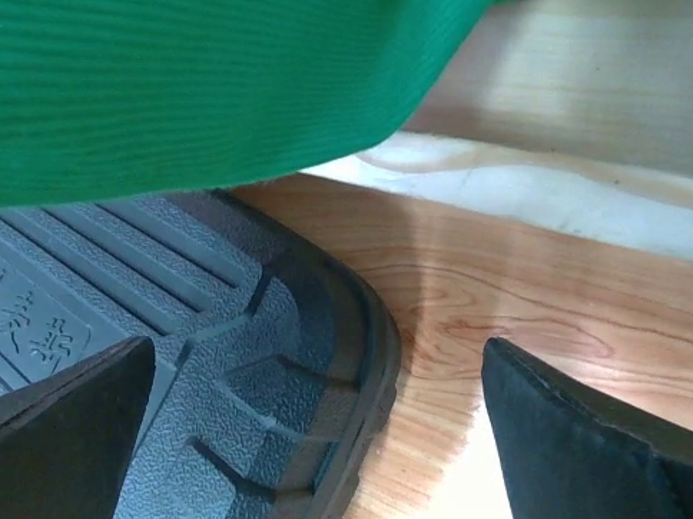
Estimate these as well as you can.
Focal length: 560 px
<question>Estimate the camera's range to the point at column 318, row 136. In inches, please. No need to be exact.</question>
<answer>Looks like 4 in.</answer>
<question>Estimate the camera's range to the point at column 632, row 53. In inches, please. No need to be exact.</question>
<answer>Looks like 6 in.</answer>
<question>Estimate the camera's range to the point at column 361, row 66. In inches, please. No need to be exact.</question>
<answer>Looks like 4 in.</answer>
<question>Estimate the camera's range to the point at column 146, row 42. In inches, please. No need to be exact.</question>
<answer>Looks like 3 in.</answer>
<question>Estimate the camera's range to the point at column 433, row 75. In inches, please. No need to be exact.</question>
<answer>Looks like 5 in.</answer>
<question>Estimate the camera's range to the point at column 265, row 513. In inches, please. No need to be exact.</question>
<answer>Looks like 6 in.</answer>
